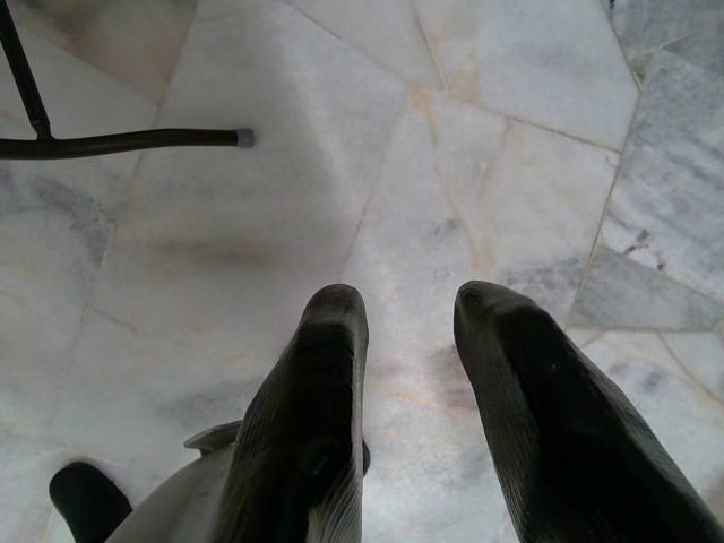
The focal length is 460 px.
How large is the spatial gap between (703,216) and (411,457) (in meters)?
0.55

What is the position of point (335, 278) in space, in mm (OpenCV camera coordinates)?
(-38, 17, 652)

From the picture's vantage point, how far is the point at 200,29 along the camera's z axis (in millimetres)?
678

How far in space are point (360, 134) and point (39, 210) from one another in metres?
0.48

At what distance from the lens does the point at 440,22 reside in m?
0.68

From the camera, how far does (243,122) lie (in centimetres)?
66.8

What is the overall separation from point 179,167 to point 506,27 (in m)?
0.53

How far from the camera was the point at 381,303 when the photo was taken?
651 mm

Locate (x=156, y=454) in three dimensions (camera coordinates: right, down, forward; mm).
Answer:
(-287, 263, 634)

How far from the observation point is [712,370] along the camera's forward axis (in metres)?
0.65

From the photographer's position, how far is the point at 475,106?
672 millimetres

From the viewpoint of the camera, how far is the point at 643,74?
67.9 centimetres

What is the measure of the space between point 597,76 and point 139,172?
695 mm

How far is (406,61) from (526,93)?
185mm

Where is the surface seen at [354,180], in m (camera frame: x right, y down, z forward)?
(-0.011, -0.126, 0.664)

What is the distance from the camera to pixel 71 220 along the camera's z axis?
2.162ft

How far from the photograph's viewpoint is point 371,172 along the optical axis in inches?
26.16

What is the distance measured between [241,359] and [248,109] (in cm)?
36.4
